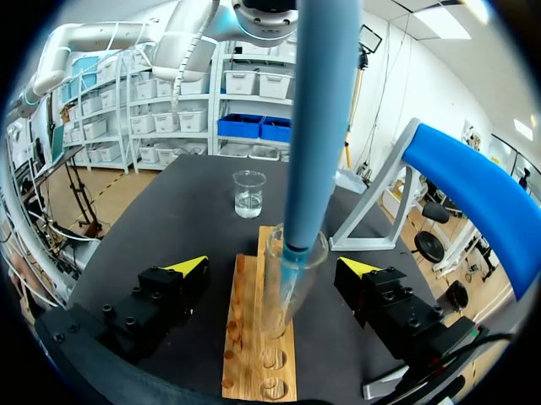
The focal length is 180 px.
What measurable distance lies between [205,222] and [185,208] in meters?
0.069

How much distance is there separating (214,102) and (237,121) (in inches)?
20.15

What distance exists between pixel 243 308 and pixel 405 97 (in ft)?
9.939

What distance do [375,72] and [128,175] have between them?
3.584 metres

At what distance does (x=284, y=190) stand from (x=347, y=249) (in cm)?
23.7

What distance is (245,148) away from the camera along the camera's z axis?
2056 mm

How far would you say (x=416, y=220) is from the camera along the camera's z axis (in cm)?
179.9

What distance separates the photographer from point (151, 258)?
24.5cm

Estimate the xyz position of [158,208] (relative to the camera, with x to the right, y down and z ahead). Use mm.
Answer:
(-268, 26, 351)

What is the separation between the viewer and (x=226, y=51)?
1.257 m

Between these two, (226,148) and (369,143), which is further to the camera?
(369,143)

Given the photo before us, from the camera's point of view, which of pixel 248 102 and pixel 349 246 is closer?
pixel 349 246

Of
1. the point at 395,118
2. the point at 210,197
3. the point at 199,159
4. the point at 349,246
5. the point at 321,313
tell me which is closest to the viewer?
the point at 321,313

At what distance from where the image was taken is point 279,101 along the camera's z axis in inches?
57.85

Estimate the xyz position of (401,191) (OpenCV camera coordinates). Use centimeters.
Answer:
(151.6, -7.5, 172.4)

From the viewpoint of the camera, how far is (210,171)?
0.525 metres

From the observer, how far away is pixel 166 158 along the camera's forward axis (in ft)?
5.837

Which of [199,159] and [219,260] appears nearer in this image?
[219,260]

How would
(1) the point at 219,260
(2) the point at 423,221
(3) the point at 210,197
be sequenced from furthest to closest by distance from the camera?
(2) the point at 423,221
(3) the point at 210,197
(1) the point at 219,260

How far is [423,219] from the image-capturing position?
182.0cm

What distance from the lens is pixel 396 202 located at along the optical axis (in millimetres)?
1763

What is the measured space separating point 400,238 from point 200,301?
17.89 inches

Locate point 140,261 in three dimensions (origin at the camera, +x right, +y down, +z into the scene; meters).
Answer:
(-0.232, 0.113, 0.231)
